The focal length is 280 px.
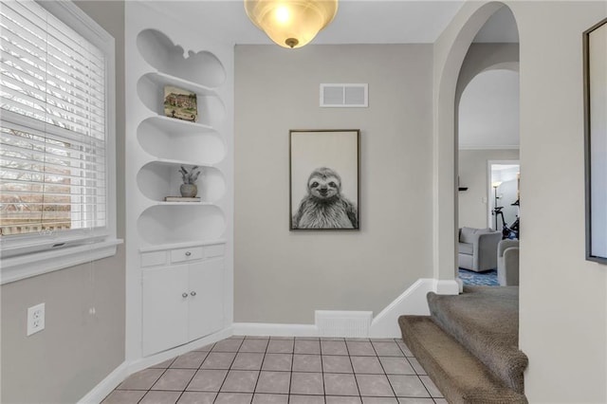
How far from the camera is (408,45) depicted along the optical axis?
2533mm

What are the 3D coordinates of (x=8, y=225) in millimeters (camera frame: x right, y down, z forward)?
(-1317, 104, 1250)

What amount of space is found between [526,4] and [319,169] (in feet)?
5.39

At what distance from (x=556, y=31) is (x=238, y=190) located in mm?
2264

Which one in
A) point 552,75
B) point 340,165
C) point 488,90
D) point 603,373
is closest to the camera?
point 603,373

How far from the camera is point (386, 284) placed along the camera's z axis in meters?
2.56

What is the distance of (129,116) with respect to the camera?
6.66ft

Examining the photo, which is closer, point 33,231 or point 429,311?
point 33,231

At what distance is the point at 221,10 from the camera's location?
2.13 meters

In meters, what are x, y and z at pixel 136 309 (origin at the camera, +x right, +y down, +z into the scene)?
(-1.22, 0.79, 2.05)

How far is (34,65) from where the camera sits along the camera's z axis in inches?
54.1

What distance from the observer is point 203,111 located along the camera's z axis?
8.52 feet

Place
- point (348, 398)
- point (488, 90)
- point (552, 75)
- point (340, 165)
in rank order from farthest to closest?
point (488, 90), point (340, 165), point (348, 398), point (552, 75)

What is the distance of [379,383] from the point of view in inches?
74.2

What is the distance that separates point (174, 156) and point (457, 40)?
253 cm

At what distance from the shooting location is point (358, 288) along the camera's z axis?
8.43 ft

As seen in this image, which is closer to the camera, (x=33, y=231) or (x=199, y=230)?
(x=33, y=231)

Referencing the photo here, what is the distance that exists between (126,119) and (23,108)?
0.72 m

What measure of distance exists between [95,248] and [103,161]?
0.57 m

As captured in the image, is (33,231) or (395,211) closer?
(33,231)

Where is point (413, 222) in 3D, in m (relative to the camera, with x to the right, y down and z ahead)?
(1.01, 0.19, 2.55)

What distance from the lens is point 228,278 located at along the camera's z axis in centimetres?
254

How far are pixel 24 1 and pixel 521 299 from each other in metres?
2.83
